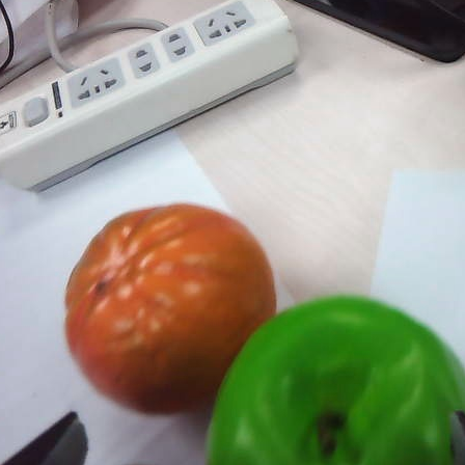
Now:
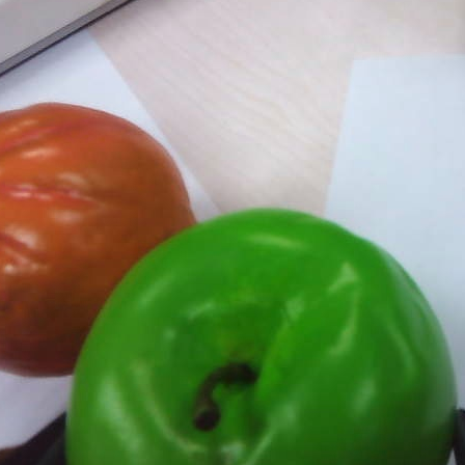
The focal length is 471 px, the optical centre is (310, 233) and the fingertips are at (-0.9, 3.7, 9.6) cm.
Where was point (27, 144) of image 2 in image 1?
[172, 236]
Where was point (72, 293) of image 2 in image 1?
[200, 347]
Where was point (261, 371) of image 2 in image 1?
[348, 417]
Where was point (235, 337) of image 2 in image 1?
[330, 392]
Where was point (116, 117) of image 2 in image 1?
[225, 215]
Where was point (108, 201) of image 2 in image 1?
[226, 280]
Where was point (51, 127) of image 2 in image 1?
[187, 223]
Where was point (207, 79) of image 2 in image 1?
[273, 177]
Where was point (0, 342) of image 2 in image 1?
[140, 382]
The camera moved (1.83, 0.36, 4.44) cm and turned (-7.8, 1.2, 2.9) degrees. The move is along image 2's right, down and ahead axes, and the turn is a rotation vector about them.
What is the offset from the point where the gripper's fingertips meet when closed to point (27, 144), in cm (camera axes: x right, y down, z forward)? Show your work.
In image 1: (172, 236)
Lens distortion: small
Corrected for the turn = (172, 236) rotated by (7.8, -1.2, -2.9) degrees = (159, 179)
Disparity in x = 159 - 27 = 132 px
Pixels from centre = 159 - 310 = -151 px
Depth = (focal length * move right - pixels from centre * move ahead) / disparity = (471 * 1.83 - (-151) * 4.44) / 132 = (861.93 - (-670.44)) / 132 = 1532.37 / 132 = 11.6 cm
Right of the camera = (x - centre x) * depth / focal length = (27 - 310) * 11.6 / 471 = -7.0 cm
Down from the camera = (y - centre y) * depth / focal length = (144 - 233) * 11.6 / 471 = -2.2 cm
From the fingertips = (right, down, depth) - fingertips = (-7.0, -2.2, 11.6) - (-0.9, 3.7, 9.6) = (-6.1, -5.9, 2.0) cm
Is that point where the fingertips would close? no
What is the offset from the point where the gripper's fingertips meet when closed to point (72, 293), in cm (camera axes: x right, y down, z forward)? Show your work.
In image 1: (200, 347)
Lens distortion: small
Corrected for the turn = (200, 347) rotated by (7.8, -1.2, -2.9) degrees = (197, 287)
Disparity in x = 197 - 72 = 125 px
Pixels from centre = 197 - 310 = -113 px
Depth = (focal length * move right - pixels from centre * move ahead) / disparity = (471 * 1.83 - (-113) * 4.44) / 125 = (861.93 - (-501.72)) / 125 = 1363.65 / 125 = 10.9 cm
Right of the camera = (x - centre x) * depth / focal length = (72 - 310) * 10.9 / 471 = -5.5 cm
Down from the camera = (y - centre y) * depth / focal length = (293 - 233) * 10.9 / 471 = 1.4 cm
From the fingertips = (right, down, depth) - fingertips = (-5.5, 1.4, 10.9) - (-0.9, 3.7, 9.6) = (-4.6, -2.3, 1.3) cm
Is that point where the fingertips would close? no
